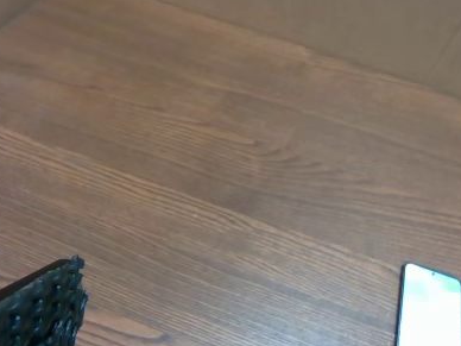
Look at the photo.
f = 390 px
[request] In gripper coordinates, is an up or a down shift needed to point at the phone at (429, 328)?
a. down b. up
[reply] a.
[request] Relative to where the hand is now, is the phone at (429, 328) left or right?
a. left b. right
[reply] b.
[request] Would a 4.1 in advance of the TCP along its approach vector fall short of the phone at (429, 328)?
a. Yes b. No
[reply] a.
